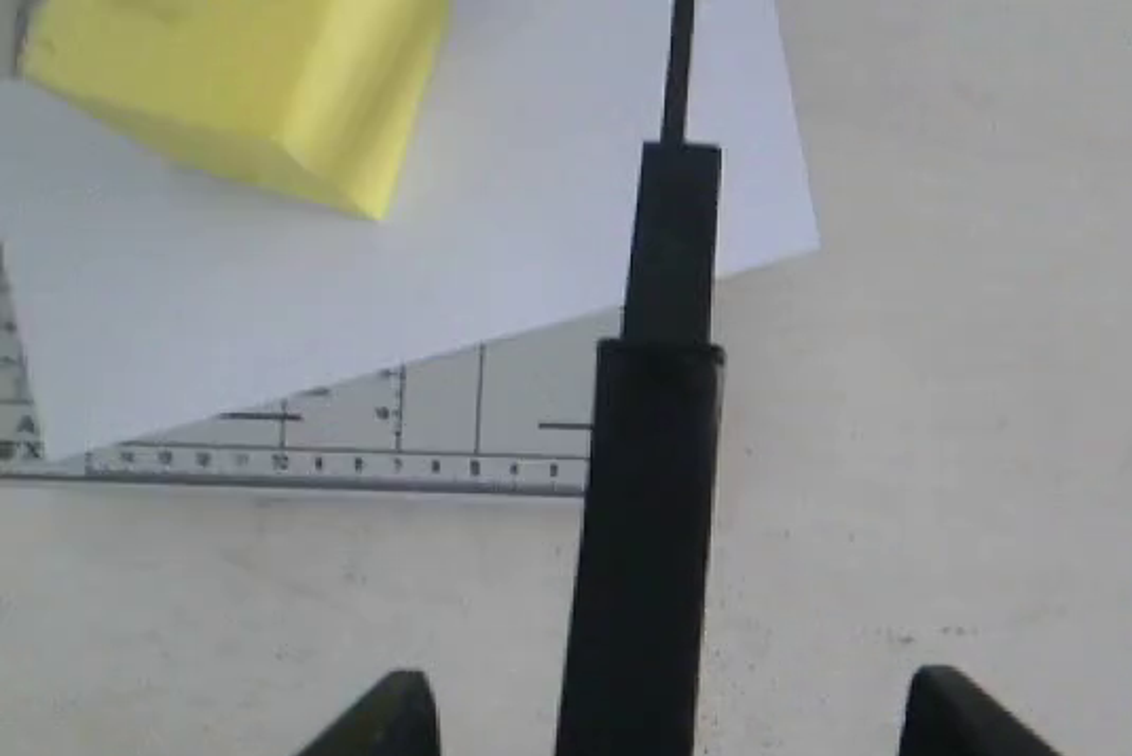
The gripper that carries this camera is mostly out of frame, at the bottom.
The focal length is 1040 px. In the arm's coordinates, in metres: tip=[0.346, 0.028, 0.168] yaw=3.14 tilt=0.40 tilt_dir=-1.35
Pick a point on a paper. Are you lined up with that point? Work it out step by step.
Paper: pixel (424, 234)
Where the gripper would land: (718, 599)
Gap right in the picture ≈ -0.077 m
Gap up in the picture ≈ 0.096 m
Picture right, in the arm's axes = (cos(yaw), sin(yaw)) = (cos(3.14), sin(3.14)) = (-1.000, 0.002)
Picture up, in the arm's axes = (-sin(yaw), cos(yaw)) = (-0.002, -1.000)
Move = gap right × picture right + gap up × picture up = -0.077 × (-1.000, 0.002) + 0.096 × (-0.002, -1.000) = (0.077, -0.096) m
Target = tip + move = (0.346, 0.028) + (0.077, -0.096) = (0.423, -0.068) m
Distance to move = √(0.077² + (-0.096)²) = 0.123 m
Lined up (within 0.02 m)? 0.123 ≥ 0.02, so no
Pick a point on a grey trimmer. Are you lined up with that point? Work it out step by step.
Grey trimmer: pixel (318, 433)
Where the gripper would land: (718, 599)
Gap right in the picture ≈ -0.103 m
Gap up in the picture ≈ 0.044 m
Picture right, in the arm's axes = (cos(yaw), sin(yaw)) = (cos(3.14), sin(3.14)) = (-1.000, 0.002)
Picture up, in the arm's axes = (-sin(yaw), cos(yaw)) = (-0.002, -1.000)
Move = gap right × picture right + gap up × picture up = -0.103 × (-1.000, 0.002) + 0.044 × (-0.002, -1.000) = (0.103, -0.044) m
Target = tip + move = (0.346, 0.028) + (0.103, -0.044) = (0.449, -0.016) m
Distance to move = √(0.103² + (-0.044)²) = 0.112 m
Lined up (within 0.02 m)? 0.112 ≥ 0.02, so no
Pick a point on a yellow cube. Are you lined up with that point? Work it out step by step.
Yellow cube: pixel (233, 75)
Where the gripper would land: (718, 599)
Gap right in the picture ≈ -0.097 m
Gap up in the picture ≈ 0.113 m
Picture right, in the arm's axes = (cos(yaw), sin(yaw)) = (cos(3.14), sin(3.14)) = (-1.000, 0.002)
Picture up, in the arm's axes = (-sin(yaw), cos(yaw)) = (-0.002, -1.000)
Move = gap right × picture right + gap up × picture up = -0.097 × (-1.000, 0.002) + 0.113 × (-0.002, -1.000) = (0.097, -0.113) m
Target = tip + move = (0.346, 0.028) + (0.097, -0.113) = (0.443, -0.085) m
Distance to move = √(0.097² + (-0.113)²) = 0.149 m
Lined up (within 0.02 m)? 0.149 ≥ 0.02, so no
